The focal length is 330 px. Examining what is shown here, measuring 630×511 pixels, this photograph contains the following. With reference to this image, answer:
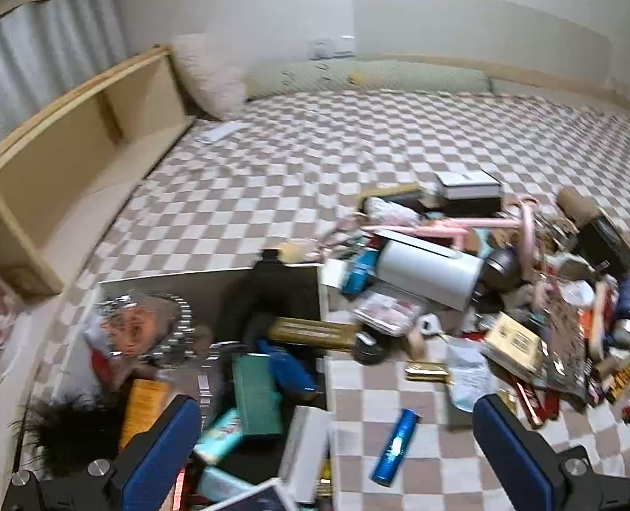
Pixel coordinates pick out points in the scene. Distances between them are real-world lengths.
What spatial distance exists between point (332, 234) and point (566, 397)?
1.307 feet

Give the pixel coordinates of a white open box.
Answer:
[324, 290]

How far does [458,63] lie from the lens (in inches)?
40.43

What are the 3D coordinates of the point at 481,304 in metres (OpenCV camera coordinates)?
(0.210, 0.056, 0.371)

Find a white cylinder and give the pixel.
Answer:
[424,270]

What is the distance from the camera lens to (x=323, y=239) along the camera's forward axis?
483 millimetres

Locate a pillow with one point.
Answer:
[208, 74]

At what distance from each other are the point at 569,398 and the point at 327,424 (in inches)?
11.72

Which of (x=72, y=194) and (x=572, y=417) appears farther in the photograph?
(x=72, y=194)

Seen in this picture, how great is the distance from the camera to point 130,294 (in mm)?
319

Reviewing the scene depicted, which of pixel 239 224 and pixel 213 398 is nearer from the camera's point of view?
pixel 213 398

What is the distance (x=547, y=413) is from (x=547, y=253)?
9.19 inches

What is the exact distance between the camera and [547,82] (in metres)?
0.99

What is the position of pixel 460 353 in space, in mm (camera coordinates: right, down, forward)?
(155, 101, 311)

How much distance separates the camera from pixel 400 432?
0.28 m

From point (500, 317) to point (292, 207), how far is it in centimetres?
38.8

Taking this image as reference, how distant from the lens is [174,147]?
83.7 cm

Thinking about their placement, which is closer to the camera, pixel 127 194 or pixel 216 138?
pixel 127 194

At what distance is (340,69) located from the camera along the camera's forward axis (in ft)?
3.33

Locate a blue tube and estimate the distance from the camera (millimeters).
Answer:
(394, 447), 263 millimeters

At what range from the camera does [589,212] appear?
426mm
